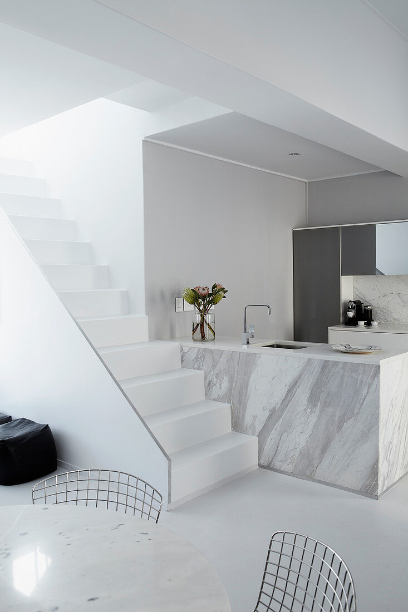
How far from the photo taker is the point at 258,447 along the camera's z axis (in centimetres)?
405

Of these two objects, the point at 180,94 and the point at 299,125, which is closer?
the point at 299,125

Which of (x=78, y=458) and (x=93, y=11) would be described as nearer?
(x=93, y=11)

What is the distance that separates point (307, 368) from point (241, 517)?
1.13m

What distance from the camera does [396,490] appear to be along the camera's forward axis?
356 centimetres

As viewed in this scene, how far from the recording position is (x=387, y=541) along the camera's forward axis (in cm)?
286

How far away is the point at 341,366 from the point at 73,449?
2.05 m

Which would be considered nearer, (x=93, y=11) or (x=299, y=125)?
(x=93, y=11)

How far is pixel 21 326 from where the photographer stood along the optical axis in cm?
432

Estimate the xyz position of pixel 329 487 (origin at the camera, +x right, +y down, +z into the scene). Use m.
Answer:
(0.86, 1.24, 3.63)

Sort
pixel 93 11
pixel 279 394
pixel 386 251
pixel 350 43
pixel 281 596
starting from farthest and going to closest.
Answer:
pixel 386 251
pixel 279 394
pixel 350 43
pixel 281 596
pixel 93 11

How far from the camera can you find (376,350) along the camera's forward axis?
12.4 ft

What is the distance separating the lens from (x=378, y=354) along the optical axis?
3.65 meters

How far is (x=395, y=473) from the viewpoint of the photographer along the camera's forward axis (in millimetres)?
3660

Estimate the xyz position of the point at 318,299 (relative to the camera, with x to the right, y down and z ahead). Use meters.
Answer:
(1.30, -0.08, 6.07)

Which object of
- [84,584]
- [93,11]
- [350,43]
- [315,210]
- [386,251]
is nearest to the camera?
[84,584]

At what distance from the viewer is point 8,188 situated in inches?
210

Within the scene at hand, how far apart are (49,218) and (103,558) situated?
13.4 ft

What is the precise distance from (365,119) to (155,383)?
2.34 m

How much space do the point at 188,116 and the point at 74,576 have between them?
11.2 ft

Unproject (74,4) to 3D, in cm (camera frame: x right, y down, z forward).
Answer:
(-47, -110, 194)

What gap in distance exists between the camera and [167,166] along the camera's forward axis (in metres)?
4.76

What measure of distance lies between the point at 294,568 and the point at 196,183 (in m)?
3.48
